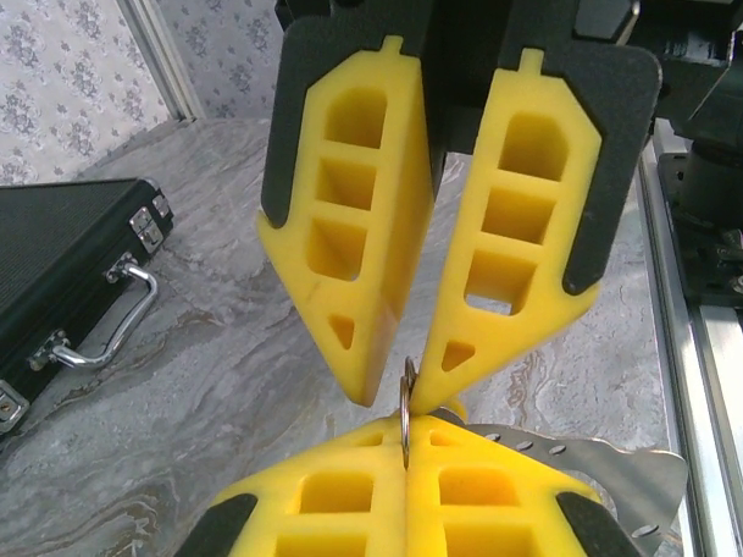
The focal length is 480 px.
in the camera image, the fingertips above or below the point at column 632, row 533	above
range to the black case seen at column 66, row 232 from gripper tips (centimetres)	44
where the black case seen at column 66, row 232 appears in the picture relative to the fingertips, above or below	above
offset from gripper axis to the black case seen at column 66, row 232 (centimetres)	left by 30, down by 8
